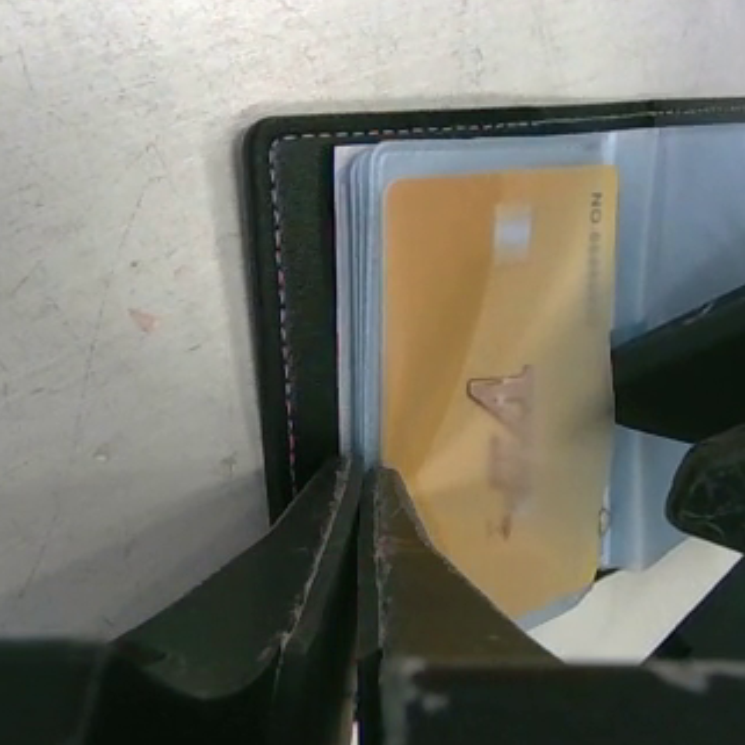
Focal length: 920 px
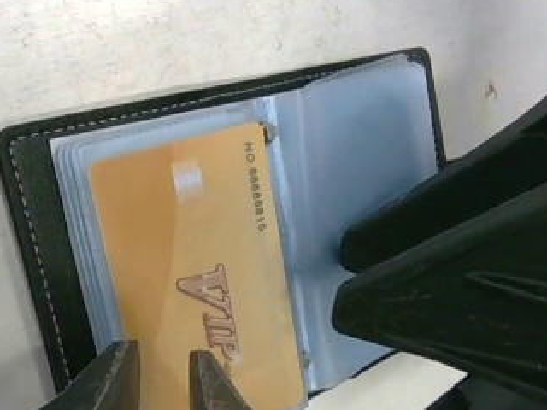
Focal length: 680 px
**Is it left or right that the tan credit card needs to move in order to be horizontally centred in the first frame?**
Left.

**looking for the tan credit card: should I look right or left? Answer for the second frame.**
Left.

